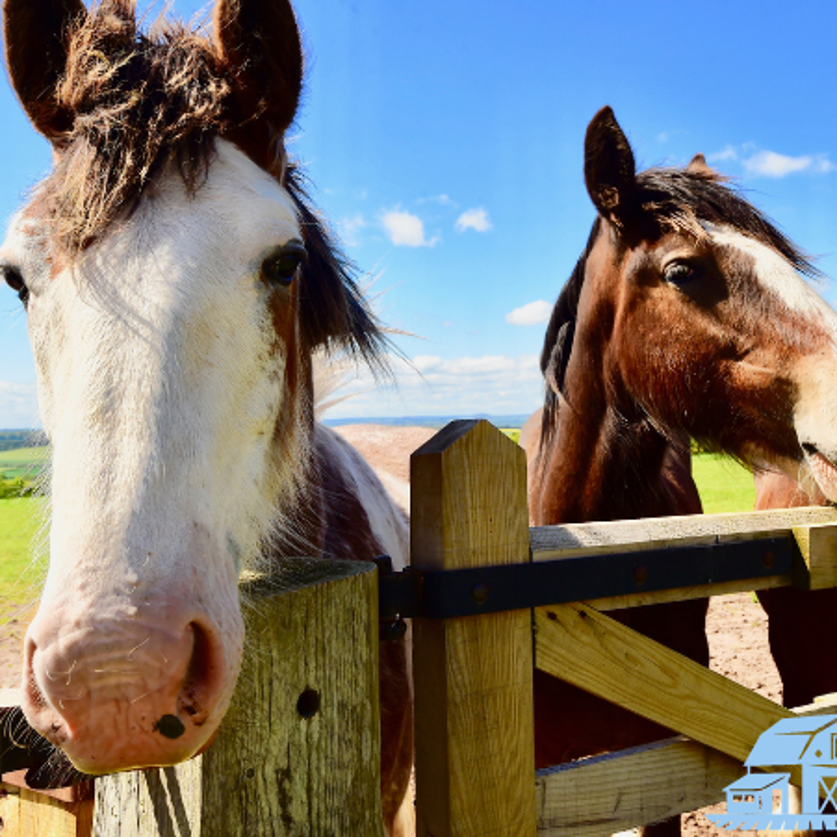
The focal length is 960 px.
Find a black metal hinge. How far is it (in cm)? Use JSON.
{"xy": [574, 578], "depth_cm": 127.2}
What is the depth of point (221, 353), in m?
1.169
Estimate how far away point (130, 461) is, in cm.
103.6
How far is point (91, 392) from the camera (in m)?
1.076
